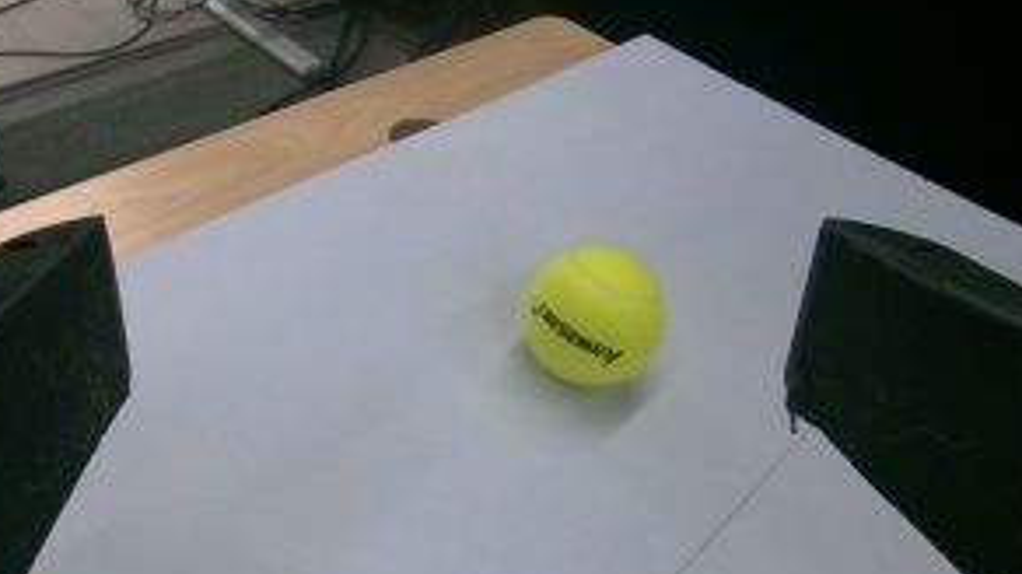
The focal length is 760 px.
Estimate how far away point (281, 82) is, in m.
1.855
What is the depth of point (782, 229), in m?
0.488
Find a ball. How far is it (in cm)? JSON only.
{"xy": [593, 313], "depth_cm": 33.6}
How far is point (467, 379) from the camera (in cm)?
37.3
